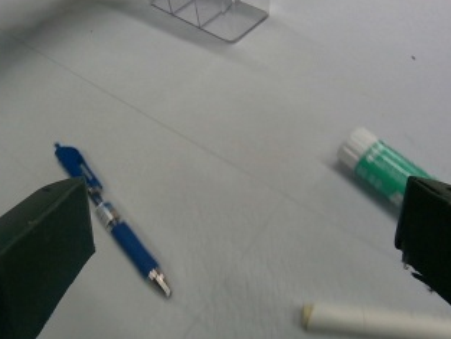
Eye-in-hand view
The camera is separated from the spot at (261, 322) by 17.0 cm.
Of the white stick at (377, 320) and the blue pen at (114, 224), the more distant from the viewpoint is the blue pen.
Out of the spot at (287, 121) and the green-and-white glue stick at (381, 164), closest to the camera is the green-and-white glue stick at (381, 164).
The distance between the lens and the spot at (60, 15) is 34.7 cm.
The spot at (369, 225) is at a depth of 19.3 cm.
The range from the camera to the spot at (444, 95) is 24.0 cm.
